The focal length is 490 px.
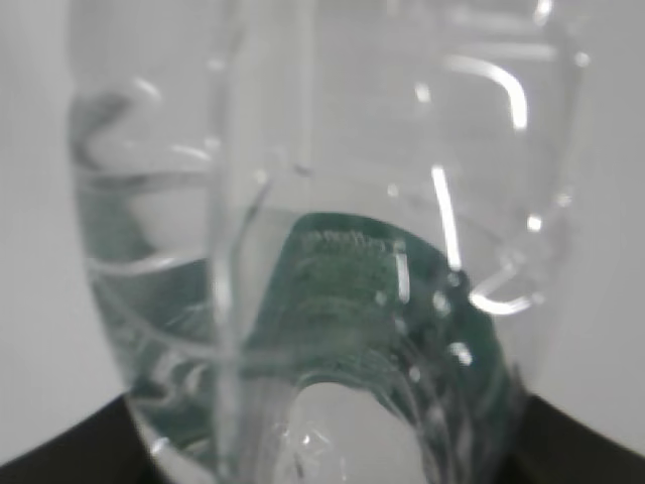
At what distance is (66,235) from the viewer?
0.32m

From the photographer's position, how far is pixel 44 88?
295mm

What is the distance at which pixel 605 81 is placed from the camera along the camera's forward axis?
0.30m

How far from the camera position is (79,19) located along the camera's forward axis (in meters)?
0.32

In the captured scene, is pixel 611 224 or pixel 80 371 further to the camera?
pixel 80 371

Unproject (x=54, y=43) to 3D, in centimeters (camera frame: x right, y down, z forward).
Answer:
(-16.4, -10.9, 30.3)

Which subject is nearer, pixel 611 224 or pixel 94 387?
pixel 611 224

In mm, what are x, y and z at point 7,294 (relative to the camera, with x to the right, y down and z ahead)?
(-171, 38, 269)

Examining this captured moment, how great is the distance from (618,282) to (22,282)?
1.115ft

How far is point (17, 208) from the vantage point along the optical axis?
0.27 m

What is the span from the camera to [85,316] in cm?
35.3

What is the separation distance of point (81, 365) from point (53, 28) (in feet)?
0.73

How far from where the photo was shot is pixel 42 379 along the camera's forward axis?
306 millimetres

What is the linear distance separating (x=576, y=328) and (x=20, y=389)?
32.3cm

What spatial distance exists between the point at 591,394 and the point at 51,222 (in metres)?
0.34

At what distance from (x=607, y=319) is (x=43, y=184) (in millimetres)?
340

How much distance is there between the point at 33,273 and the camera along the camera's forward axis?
0.957 feet

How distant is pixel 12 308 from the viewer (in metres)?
0.27

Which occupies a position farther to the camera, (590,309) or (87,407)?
(87,407)

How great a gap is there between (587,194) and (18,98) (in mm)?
330

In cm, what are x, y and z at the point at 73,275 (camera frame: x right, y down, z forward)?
(-16.9, 3.5, 33.5)
